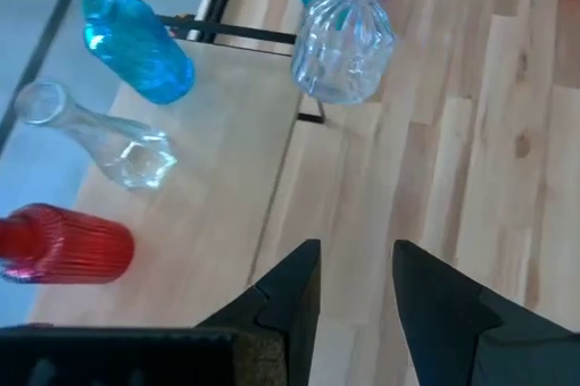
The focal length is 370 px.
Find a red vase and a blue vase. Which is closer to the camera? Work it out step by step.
Red vase: pixel (55, 245), depth ≈ 26.0 cm
Blue vase: pixel (127, 40), depth ≈ 30.2 cm
Depths: 26.0 < 30.2
Answer: red vase
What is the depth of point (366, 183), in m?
0.495
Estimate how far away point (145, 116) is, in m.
0.383
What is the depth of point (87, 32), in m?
0.297
